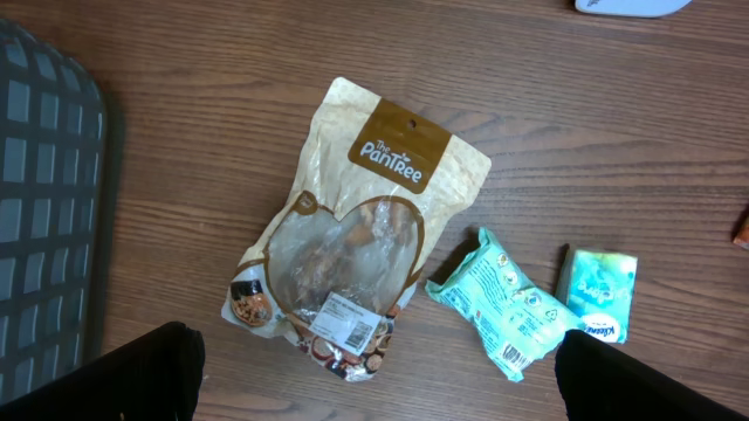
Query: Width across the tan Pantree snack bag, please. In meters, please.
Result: around 0.129m
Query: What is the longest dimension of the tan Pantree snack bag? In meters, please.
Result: around 0.217m
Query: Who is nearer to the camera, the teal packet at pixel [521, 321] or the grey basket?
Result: the grey basket
